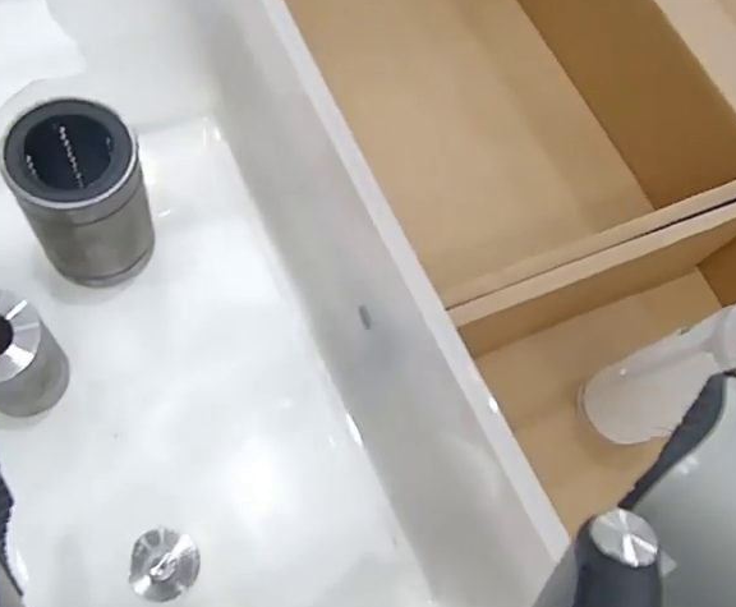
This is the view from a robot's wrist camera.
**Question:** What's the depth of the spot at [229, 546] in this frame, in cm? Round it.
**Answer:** 25

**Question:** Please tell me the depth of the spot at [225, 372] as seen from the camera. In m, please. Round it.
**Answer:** 0.28

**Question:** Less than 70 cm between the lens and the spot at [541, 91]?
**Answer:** yes

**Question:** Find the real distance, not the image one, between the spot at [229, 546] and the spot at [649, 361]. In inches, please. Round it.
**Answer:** 8

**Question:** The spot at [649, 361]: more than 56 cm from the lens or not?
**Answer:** no

